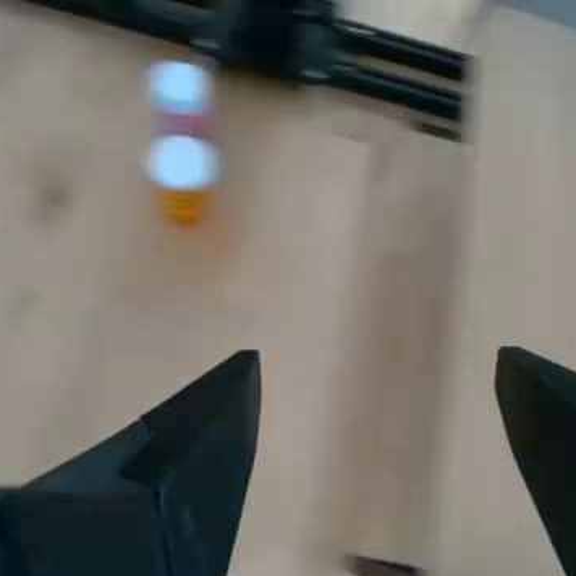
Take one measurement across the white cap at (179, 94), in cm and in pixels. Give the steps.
Actual size ≈ 4.0 cm
Edges: (179, 62), (179, 114)
Size in the image = 114 - 62 = 52 px
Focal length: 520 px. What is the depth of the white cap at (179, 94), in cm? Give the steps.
Distance from the camera = focal length * actual size / size in the image = 520 * 4.0 / 52 = 40.0 cm
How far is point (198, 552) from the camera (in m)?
0.07
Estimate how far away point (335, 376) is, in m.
0.41
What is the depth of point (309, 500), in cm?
37.4
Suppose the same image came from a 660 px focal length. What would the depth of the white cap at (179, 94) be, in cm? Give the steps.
Distance from the camera = focal length * actual size / size in the image = 660 * 4.0 / 52 = 50.8 cm
